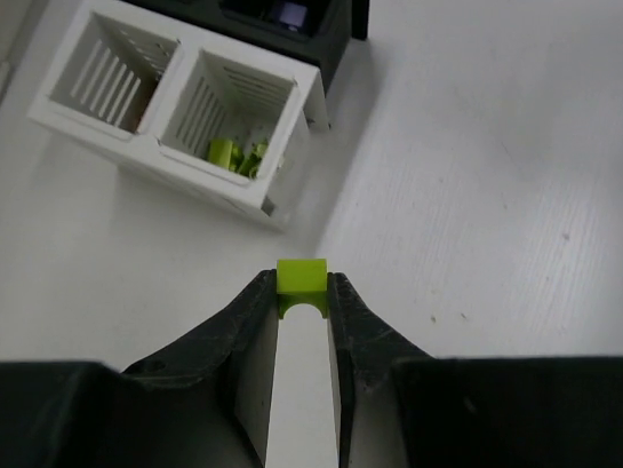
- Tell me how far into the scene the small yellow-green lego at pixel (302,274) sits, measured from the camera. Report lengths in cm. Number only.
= 14.0
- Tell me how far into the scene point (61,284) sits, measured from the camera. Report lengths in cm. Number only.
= 44.0
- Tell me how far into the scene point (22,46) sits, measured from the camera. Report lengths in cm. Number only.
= 49.3
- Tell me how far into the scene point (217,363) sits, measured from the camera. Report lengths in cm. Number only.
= 7.7
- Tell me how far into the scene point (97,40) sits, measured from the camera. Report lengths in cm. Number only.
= 34.6
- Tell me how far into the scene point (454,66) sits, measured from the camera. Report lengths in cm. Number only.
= 43.7
